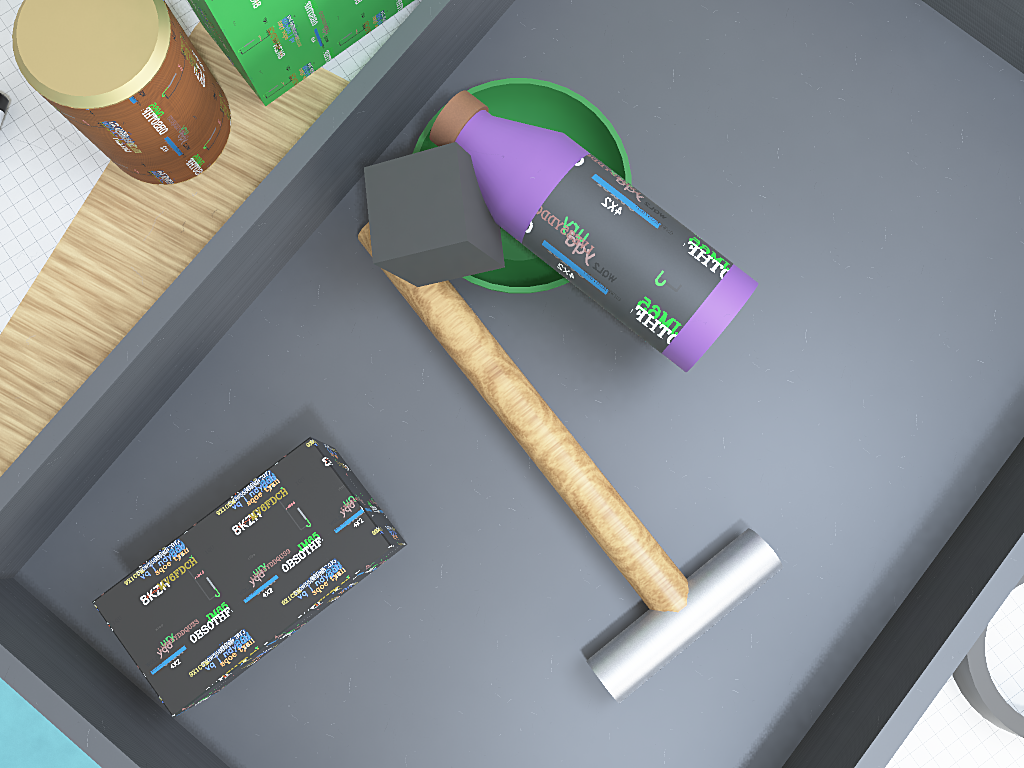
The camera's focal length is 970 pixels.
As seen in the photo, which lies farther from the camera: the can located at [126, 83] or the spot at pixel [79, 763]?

My answer is the spot at pixel [79, 763].

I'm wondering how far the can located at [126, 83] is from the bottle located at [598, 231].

They're about 22.8 cm apart.

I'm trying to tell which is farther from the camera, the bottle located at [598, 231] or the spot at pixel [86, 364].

It would be the spot at pixel [86, 364].

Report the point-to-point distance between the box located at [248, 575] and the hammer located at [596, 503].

Looks like 17.6 cm.

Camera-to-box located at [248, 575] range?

Maybe 45.4 cm.

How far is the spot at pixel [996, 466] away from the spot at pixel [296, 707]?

Just about 39.9 cm.

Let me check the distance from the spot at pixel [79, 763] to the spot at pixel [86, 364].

87.8 cm or so.

